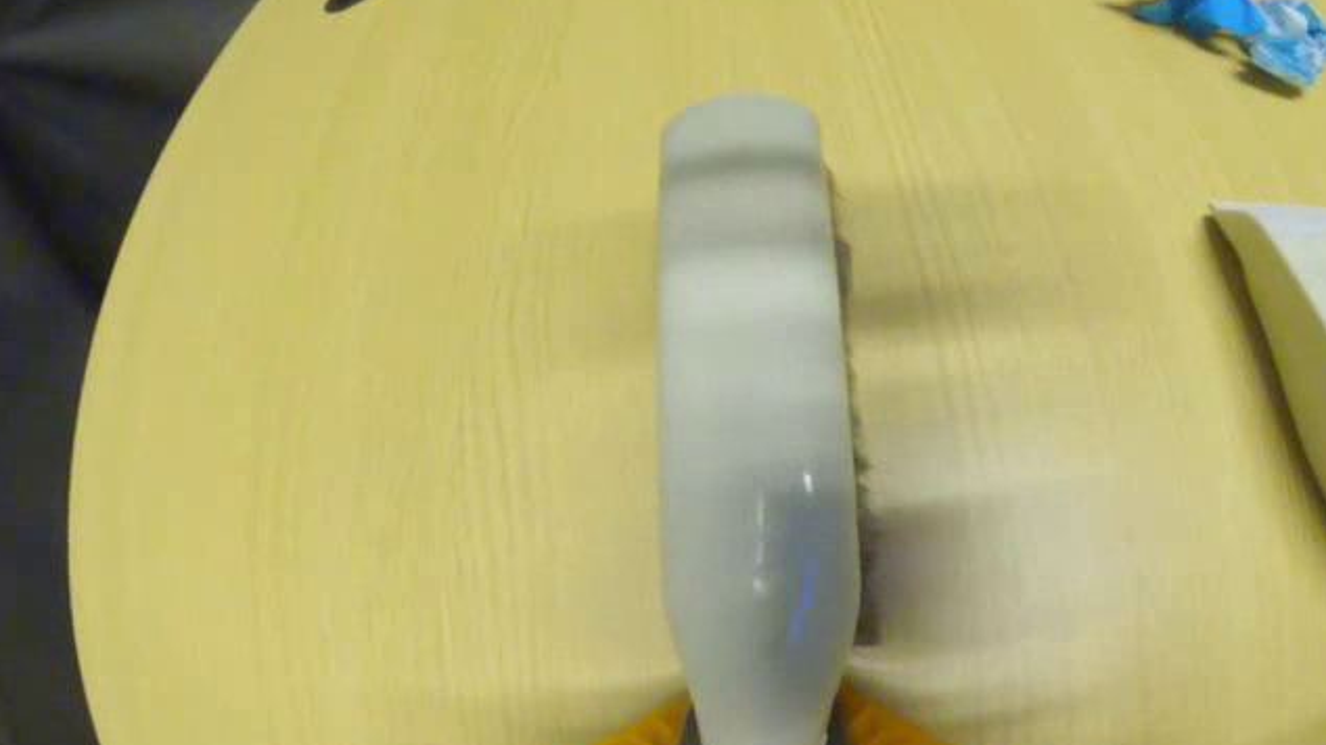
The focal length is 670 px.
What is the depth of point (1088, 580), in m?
0.152
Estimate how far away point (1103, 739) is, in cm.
13.7
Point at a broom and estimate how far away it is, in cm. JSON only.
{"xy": [756, 411], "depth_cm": 12.6}
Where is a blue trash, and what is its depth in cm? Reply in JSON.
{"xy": [1224, 9], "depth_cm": 17.5}
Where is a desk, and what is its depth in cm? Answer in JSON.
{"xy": [358, 371], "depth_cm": 19.8}
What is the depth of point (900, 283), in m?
0.183
